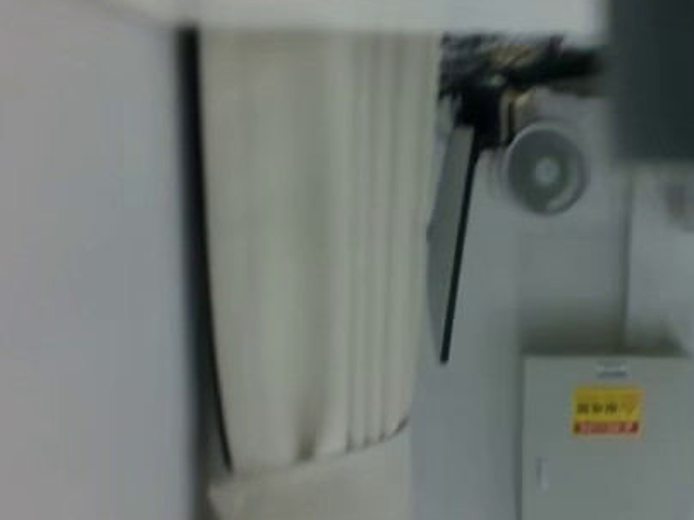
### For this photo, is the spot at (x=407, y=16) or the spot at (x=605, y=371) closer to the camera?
the spot at (x=407, y=16)

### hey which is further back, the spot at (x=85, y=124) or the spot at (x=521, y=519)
the spot at (x=521, y=519)

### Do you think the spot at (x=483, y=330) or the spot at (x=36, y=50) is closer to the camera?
the spot at (x=36, y=50)

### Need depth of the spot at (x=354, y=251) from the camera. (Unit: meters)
about 0.743 m

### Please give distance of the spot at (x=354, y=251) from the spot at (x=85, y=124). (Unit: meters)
about 0.237 m

